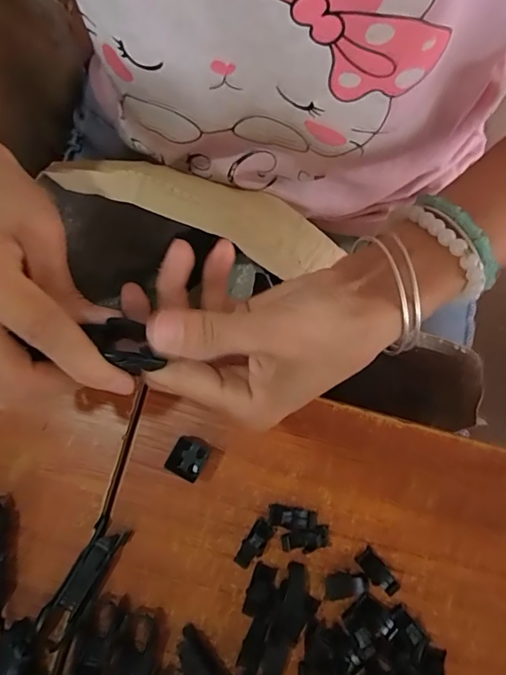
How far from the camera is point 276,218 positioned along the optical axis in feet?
1.003

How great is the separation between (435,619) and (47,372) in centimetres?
24.2

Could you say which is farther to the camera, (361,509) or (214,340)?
(361,509)

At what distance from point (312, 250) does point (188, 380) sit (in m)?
0.150

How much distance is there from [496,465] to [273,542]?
0.446 feet

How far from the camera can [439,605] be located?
0.262 metres

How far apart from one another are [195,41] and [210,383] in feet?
0.505

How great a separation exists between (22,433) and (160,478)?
87mm

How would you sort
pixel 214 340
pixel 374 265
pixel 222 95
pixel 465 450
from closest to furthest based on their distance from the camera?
1. pixel 214 340
2. pixel 374 265
3. pixel 222 95
4. pixel 465 450

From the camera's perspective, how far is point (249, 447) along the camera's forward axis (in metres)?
0.278

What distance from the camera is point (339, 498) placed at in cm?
27.2

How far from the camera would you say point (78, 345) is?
182 mm

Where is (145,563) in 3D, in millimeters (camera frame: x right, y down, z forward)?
(-61, 128, 269)

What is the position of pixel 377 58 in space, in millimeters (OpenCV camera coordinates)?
(48, -108, 183)

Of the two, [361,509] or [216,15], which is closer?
[216,15]

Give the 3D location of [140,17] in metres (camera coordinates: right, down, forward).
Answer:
(-0.049, -0.138, 0.203)

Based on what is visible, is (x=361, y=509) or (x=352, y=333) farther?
(x=361, y=509)

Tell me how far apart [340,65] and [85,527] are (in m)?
0.268

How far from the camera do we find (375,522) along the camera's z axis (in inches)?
10.67

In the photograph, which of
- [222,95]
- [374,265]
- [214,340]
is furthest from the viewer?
[222,95]

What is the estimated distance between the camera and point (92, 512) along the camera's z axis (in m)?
0.273

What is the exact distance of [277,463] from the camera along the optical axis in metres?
0.276

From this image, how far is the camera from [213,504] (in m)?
0.272
